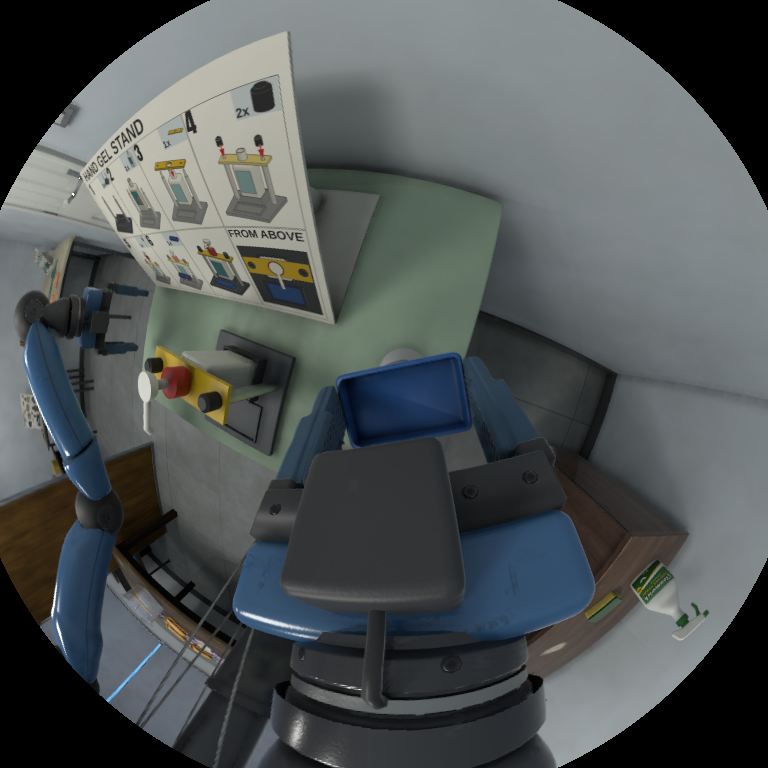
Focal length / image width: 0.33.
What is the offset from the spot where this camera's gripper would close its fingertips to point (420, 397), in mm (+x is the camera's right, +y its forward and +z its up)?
(13, 7, -5)

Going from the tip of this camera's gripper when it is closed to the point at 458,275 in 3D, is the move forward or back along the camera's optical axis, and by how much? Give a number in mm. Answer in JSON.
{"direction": "forward", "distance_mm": 124}

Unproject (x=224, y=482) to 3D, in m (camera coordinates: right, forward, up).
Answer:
(-1.028, 1.329, -0.635)

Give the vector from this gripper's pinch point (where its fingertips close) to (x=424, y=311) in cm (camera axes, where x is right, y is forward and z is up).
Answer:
(3.7, 13.5, 9.1)

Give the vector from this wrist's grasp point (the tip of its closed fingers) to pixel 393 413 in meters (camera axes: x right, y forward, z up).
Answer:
(-0.005, 0.010, -0.015)

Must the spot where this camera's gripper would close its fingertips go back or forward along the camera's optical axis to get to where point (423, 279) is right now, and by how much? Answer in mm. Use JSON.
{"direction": "forward", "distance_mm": 130}

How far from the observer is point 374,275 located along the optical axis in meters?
0.29

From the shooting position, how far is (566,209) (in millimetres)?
219

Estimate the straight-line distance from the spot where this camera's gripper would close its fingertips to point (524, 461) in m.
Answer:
0.10

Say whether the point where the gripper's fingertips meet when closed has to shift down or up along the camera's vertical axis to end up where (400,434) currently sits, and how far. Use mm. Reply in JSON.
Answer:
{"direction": "down", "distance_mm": 30}

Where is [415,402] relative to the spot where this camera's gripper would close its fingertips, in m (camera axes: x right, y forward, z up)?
(0.010, 0.008, -0.008)

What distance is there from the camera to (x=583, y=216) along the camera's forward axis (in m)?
0.21

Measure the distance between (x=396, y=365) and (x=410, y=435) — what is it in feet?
0.15

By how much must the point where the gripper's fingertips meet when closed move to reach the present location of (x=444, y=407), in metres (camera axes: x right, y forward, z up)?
(0.029, 0.005, -0.011)

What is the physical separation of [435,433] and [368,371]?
0.06 metres

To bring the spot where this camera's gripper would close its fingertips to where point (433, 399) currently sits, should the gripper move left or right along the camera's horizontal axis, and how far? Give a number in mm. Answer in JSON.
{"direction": "right", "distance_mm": 21}

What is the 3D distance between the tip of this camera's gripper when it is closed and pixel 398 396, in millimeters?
10

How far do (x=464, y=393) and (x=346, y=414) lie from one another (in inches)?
2.96

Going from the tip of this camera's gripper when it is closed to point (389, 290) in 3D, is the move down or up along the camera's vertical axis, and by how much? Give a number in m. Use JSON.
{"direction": "up", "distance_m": 0.118}

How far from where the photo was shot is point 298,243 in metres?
0.19
